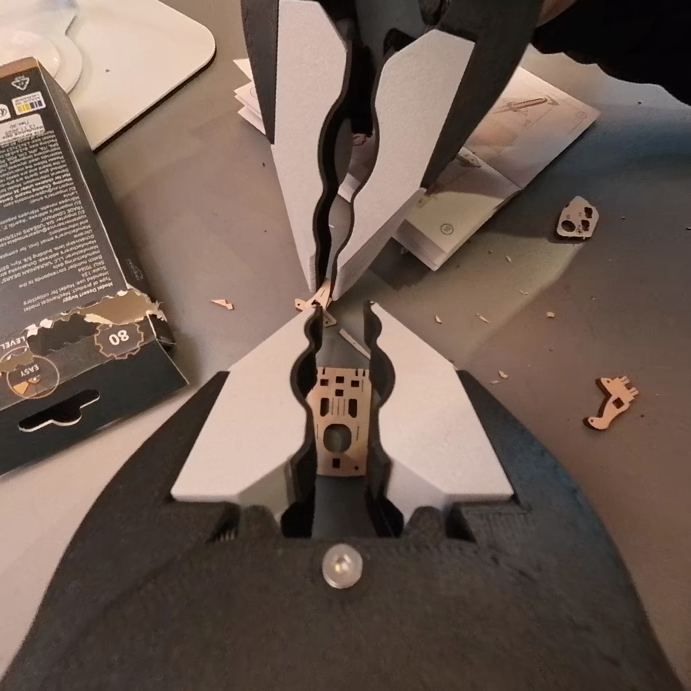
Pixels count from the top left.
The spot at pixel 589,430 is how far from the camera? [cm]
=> 15.6 cm
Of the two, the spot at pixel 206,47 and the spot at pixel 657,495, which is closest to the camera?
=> the spot at pixel 657,495
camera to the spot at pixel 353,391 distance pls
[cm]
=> 15.6 cm
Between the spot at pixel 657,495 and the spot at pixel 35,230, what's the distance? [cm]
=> 30.6 cm
